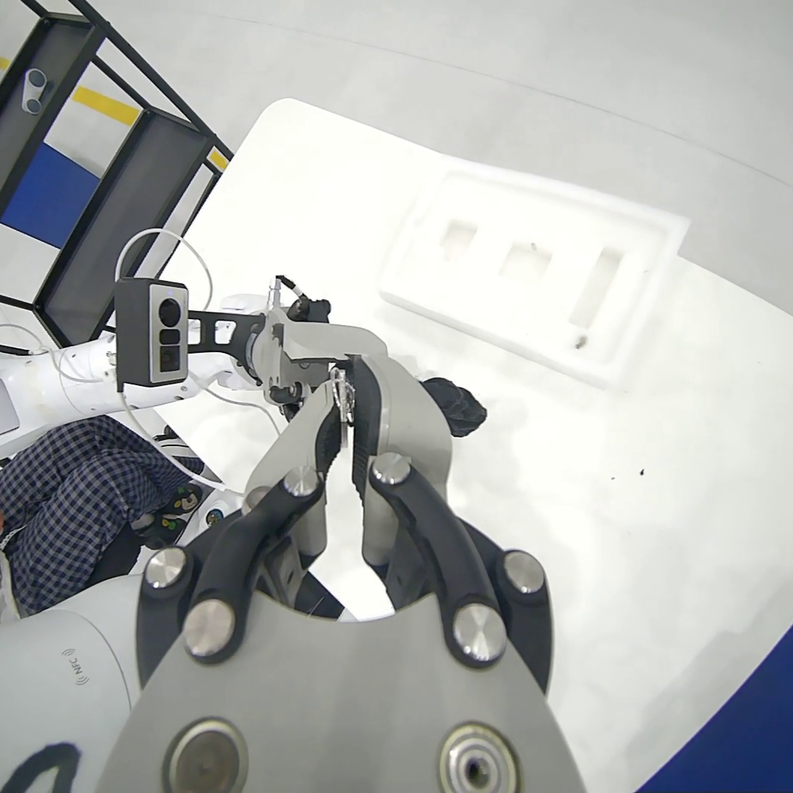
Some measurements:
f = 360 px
The true length of the white foam tray, not its pixel size, is 31 centimeters.
The width of the white foam tray is 21 centimeters.
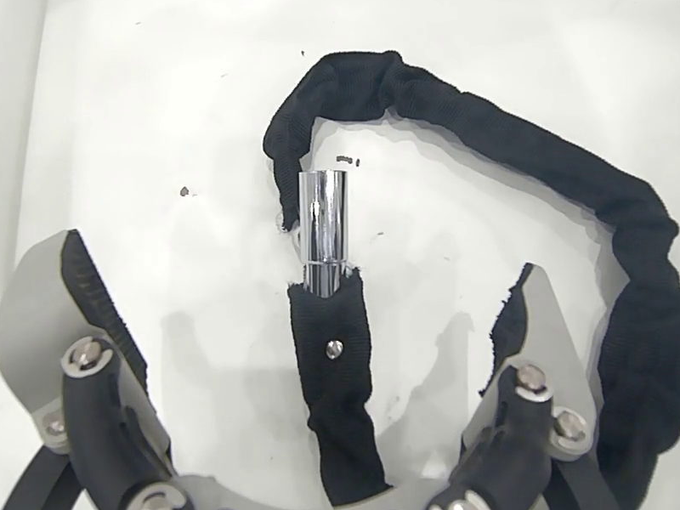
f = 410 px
The true length of the chrome cylinder, not its pixel size, is 5 centimeters.
The width of the chrome cylinder is 2 centimeters.
